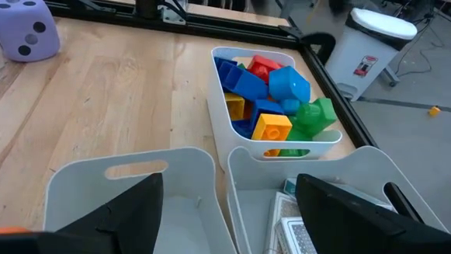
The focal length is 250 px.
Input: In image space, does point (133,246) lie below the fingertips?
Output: Yes.
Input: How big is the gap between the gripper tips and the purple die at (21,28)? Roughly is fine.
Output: 42 cm.
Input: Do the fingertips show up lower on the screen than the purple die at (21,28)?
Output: Yes.
